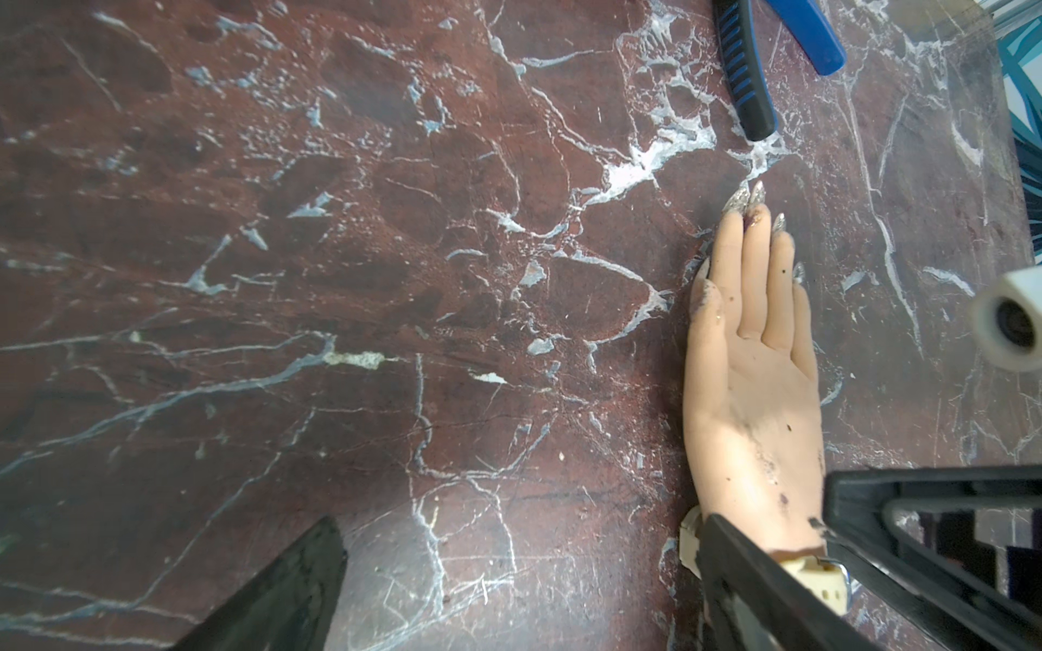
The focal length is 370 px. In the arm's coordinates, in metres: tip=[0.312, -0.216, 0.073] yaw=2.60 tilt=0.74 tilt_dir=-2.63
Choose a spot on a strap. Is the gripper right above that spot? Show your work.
Strap: at (823, 578)
Where the gripper would land: (460, 478)
Error right in the image ~ 0.143 m
Error up in the image ~ -0.041 m
Image right, in the arm's axes = (cos(yaw), sin(yaw)) = (cos(2.60), sin(2.60)) = (-0.857, 0.516)
Image up, in the arm's axes = (-sin(yaw), cos(yaw)) = (-0.516, -0.857)
Move = error right * image right + error up * image up = 0.143 * (-0.857, 0.516) + (-0.041) * (-0.516, -0.857) = (-0.101, 0.109) m
Target = tip + move = (0.312, -0.216) + (-0.101, 0.109) = (0.211, -0.107) m
Length of the move = sqrt((-0.101)**2 + 0.109**2) = 0.149 m
Lined up (within 0.02 m)? 0.149 >= 0.02, so no
